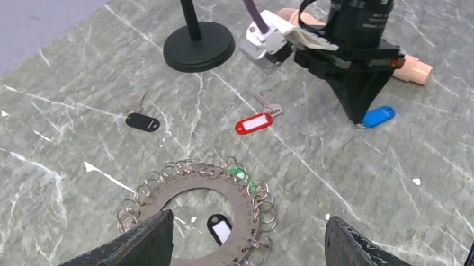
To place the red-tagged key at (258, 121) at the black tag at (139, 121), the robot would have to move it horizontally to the left in the image.
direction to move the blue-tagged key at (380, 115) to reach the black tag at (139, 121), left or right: left
